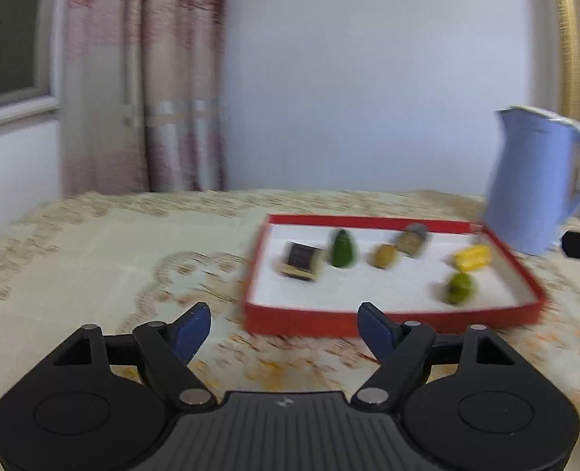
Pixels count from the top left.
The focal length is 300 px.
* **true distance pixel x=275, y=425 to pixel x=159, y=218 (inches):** 17.9
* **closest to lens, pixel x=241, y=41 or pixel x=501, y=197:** pixel x=501, y=197
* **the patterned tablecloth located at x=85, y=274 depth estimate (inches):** 12.2
